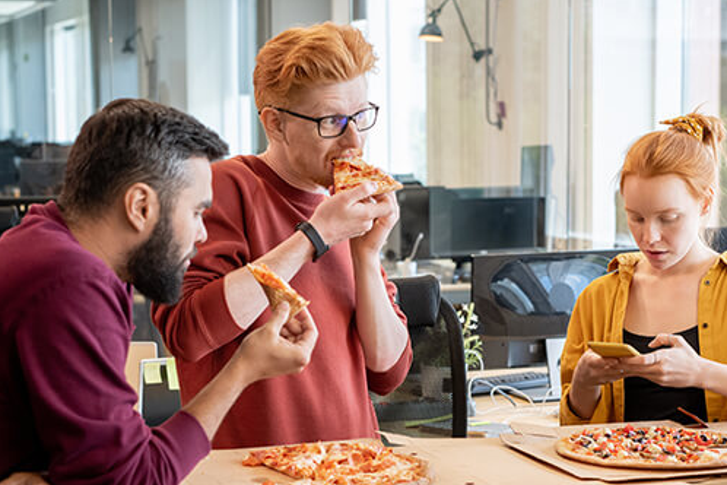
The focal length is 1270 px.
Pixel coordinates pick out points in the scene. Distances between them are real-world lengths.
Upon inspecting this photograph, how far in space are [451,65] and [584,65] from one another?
2.24ft

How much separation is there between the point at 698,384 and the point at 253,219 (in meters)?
0.82

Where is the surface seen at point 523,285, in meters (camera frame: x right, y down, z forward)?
(0.49, 0.13, 3.86)

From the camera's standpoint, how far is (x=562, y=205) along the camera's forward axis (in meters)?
6.44

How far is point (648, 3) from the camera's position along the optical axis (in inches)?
254

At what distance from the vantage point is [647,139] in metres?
2.37

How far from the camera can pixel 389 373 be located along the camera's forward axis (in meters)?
2.28

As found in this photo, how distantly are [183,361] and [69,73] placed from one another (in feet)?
13.8

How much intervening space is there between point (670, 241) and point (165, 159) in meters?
1.07

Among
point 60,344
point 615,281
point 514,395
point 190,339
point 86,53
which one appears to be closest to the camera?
point 60,344

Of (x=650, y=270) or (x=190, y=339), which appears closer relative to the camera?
(x=190, y=339)

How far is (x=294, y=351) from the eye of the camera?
1.75 meters

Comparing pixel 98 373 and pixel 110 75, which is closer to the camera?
pixel 98 373

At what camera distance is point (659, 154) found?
232cm

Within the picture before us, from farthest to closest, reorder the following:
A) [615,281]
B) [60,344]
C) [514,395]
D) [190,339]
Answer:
[514,395] → [615,281] → [190,339] → [60,344]

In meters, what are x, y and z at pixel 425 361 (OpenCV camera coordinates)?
(0.17, 0.32, 3.46)

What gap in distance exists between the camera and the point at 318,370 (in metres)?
2.16

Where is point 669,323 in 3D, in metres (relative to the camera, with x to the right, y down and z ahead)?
(0.57, 0.15, 2.36)

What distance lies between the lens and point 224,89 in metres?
6.32

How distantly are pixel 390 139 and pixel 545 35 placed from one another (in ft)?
4.01

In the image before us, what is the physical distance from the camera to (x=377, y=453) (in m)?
1.97

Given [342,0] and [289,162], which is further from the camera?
[342,0]

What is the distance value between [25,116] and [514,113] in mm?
2397
